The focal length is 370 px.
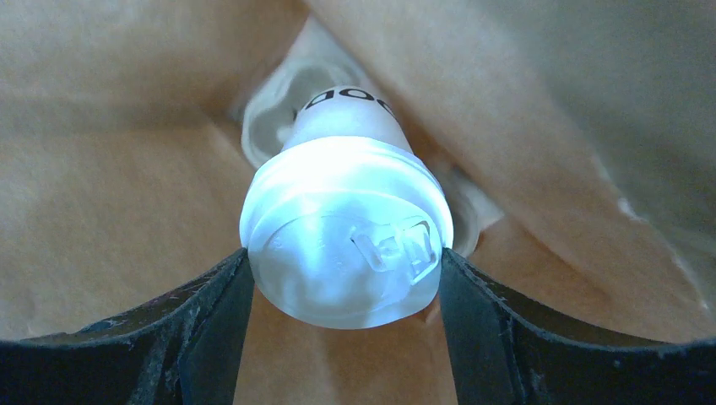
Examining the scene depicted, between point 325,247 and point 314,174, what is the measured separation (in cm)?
2.7

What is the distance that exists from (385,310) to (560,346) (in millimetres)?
90

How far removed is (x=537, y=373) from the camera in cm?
6.7

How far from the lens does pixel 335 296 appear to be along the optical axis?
14.0cm

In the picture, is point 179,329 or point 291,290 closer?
point 179,329

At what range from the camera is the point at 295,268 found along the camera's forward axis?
0.436ft

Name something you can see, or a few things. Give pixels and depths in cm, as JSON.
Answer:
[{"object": "takeout coffee", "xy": [344, 214], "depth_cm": 12.4}]

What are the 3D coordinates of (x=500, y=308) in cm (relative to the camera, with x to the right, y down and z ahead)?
(3.4, 2.5, 8.6)

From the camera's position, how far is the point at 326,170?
0.397ft

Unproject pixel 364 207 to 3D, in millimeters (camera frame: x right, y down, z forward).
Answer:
(2, 1, 122)

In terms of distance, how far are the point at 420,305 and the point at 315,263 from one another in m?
0.045

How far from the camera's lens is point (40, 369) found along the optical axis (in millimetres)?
45

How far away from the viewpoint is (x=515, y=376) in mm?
76

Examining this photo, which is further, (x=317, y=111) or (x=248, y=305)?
(x=317, y=111)

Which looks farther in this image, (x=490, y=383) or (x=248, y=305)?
(x=248, y=305)

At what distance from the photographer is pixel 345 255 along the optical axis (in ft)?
0.429

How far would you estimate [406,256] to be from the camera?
0.431 feet

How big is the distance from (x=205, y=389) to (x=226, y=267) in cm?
3.6
